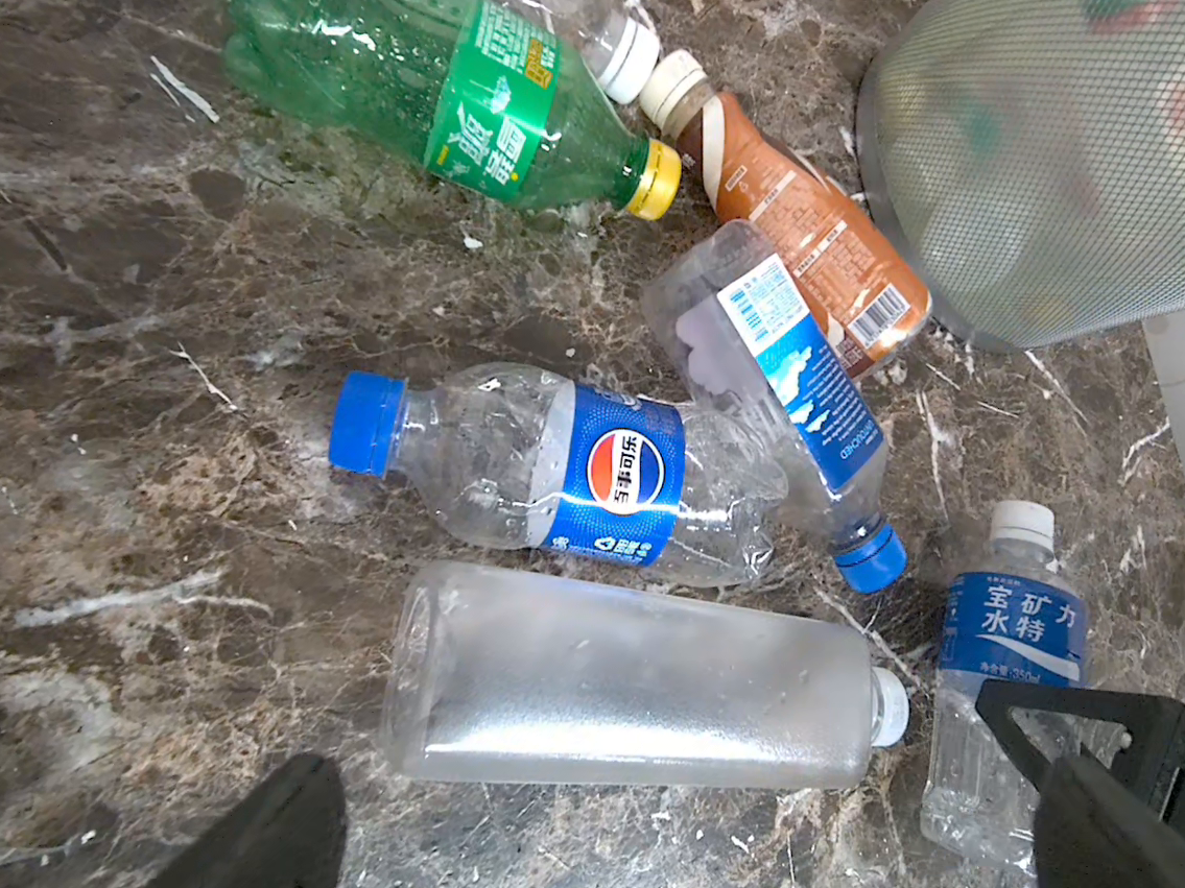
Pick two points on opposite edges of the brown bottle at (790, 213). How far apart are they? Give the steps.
Physical span: about 16.5 cm
Edges: (660, 58), (902, 346)
Apparent span = sqrt((902 - 660)^2 + (346 - 58)^2) = 376 px
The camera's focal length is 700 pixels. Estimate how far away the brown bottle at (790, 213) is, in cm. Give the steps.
Distance from the camera = focal length * physical span / apparent span = 700 * 16.5 / 376 = 30.7 cm
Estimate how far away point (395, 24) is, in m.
0.227
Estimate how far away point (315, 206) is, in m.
0.256
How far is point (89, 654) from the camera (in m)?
0.199
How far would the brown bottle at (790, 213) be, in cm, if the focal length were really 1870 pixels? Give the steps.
Distance from the camera = focal length * physical span / apparent span = 1870 * 16.5 / 376 = 82.1 cm
